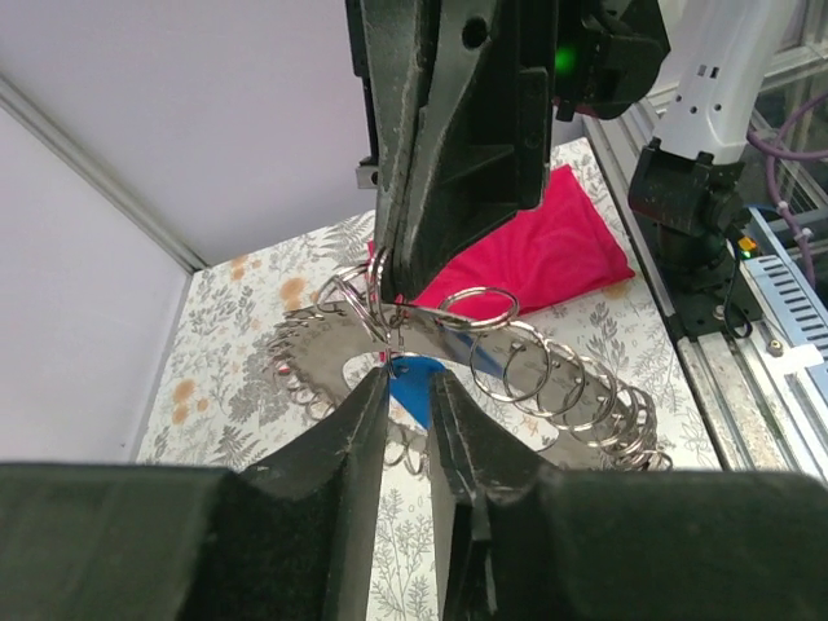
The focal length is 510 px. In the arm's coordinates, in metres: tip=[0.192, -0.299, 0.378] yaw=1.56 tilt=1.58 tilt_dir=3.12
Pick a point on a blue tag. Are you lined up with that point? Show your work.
Blue tag: pixel (412, 369)
Where the gripper would land if it went straight down: (404, 380)
Offset right in the picture: about 0.002 m
Offset up in the picture: about 0.002 m
Picture right, in the arm's axes = (cos(yaw), sin(yaw)) = (cos(1.56), sin(1.56)) = (0.011, 1.000)
Picture up, in the arm's axes = (-sin(yaw), cos(yaw)) = (-1.000, 0.011)
Move = offset right * picture right + offset up * picture up = 0.002 * (0.011, 1.000) + 0.002 * (-1.000, 0.011) = (-0.002, 0.002) m
Target = tip + move = (0.192, -0.299) + (-0.002, 0.002) = (0.190, -0.297) m
Length of the move = sqrt((-0.002)^2 + 0.002^2) = 0.003 m
Lined up (within 0.02 m)? 0.003 < 0.02, so yes
